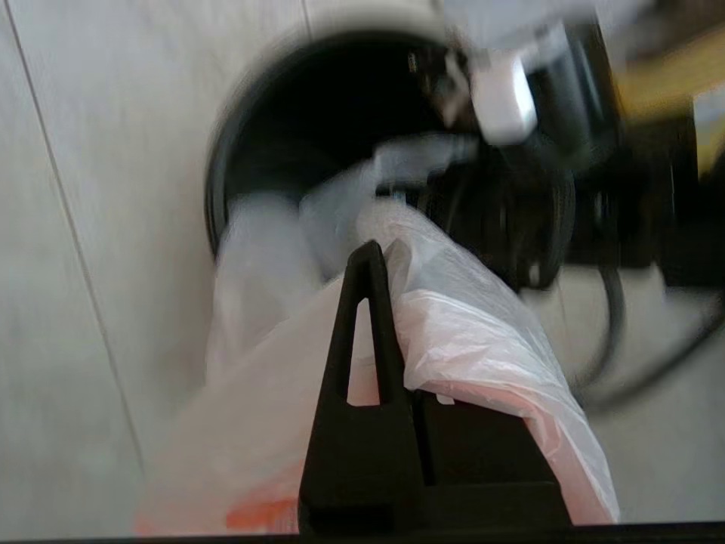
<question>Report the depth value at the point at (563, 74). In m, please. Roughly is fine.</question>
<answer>0.17 m.</answer>
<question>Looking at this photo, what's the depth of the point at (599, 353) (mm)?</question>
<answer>805 mm.</answer>
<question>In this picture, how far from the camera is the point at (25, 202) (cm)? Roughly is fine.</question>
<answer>48 cm.</answer>
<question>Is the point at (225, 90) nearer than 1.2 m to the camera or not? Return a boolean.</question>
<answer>True</answer>
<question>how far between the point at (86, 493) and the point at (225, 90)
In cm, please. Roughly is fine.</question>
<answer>47 cm.</answer>
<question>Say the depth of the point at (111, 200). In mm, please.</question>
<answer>509 mm.</answer>
